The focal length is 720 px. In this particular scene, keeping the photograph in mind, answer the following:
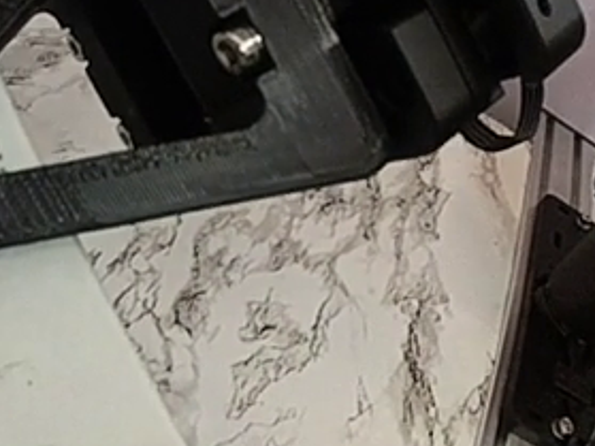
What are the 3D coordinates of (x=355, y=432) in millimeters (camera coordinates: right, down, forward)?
(28, 98, 331)

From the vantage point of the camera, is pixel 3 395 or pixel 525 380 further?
pixel 525 380

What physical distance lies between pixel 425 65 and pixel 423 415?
0.286 m

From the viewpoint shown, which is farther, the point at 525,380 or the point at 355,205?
the point at 355,205

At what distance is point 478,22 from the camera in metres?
0.100

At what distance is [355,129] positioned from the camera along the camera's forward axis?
0.325ft

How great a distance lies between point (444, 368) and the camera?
1.236 feet

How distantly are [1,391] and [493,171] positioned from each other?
1.482 ft

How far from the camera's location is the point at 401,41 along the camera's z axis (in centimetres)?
9.4

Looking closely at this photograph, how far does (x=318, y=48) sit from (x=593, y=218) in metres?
0.484

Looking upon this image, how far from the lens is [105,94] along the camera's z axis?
5.38 inches

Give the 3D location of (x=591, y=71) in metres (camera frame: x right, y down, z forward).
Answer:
(0.247, -0.122, 0.560)

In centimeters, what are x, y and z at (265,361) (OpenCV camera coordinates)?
(-1.4, 6.5, 33.5)

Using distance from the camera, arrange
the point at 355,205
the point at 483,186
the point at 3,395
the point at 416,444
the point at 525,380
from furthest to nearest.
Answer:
the point at 483,186 → the point at 355,205 → the point at 525,380 → the point at 416,444 → the point at 3,395

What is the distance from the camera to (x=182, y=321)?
1.083ft

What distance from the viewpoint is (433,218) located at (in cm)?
44.6

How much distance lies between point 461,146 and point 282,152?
0.430 m

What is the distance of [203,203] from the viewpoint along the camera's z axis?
0.316ft

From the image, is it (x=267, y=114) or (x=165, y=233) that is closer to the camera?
(x=267, y=114)

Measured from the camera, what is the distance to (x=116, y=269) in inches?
13.08

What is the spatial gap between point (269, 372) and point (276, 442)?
0.035 metres

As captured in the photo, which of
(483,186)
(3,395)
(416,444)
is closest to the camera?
(3,395)

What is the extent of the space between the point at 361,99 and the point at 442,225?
0.356 m
